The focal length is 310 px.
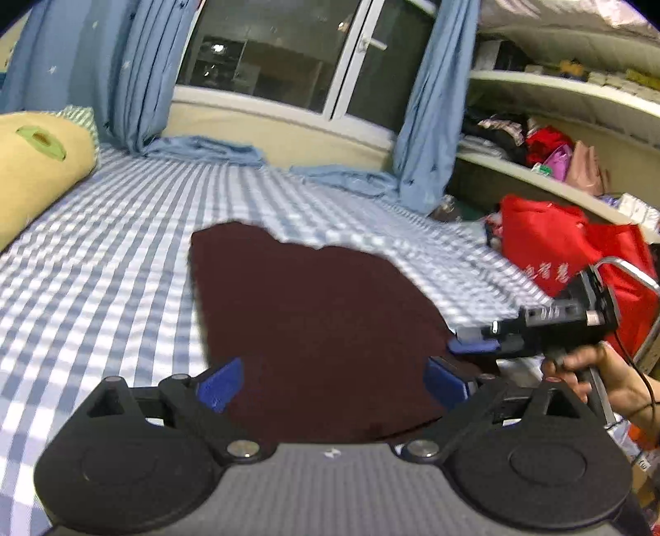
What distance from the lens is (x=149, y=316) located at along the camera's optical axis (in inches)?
9.76

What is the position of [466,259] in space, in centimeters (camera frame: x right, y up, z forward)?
(37.9, 7.4, 81.8)

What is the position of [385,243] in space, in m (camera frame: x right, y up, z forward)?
(0.119, 0.096, 0.699)

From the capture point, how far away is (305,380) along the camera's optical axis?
22.6cm

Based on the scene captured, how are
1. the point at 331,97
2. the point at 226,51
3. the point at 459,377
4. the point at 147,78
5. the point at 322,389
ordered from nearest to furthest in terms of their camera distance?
the point at 459,377
the point at 322,389
the point at 147,78
the point at 226,51
the point at 331,97

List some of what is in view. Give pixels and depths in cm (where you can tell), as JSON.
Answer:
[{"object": "dark maroon garment", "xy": [314, 329]}, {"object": "checked bed sheet", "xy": [103, 256], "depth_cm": 30.7}]

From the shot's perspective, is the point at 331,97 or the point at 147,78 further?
the point at 331,97

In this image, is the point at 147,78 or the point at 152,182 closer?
the point at 152,182

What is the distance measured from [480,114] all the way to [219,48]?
132.5 centimetres

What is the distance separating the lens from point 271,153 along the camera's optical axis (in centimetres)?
130.2

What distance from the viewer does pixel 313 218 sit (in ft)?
2.35

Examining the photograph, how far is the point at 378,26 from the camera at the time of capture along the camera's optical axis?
3.860 ft

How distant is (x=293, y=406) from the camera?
201mm

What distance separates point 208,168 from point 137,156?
0.30 m

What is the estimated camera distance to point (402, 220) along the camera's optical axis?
41.15 inches

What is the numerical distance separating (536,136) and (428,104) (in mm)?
533

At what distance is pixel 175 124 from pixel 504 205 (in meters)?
1.31

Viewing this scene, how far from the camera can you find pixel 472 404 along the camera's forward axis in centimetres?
7.7
